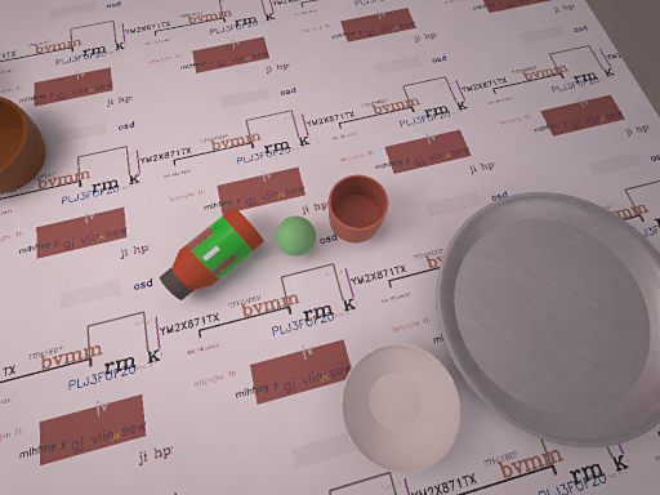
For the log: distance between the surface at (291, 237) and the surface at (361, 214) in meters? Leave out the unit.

0.086

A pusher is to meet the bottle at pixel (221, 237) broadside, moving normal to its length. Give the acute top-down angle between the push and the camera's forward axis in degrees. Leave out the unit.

43

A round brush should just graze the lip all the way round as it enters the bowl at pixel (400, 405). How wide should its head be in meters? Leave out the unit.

0.098

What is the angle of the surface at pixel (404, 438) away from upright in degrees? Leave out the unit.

54

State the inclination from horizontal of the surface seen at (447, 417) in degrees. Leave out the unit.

45

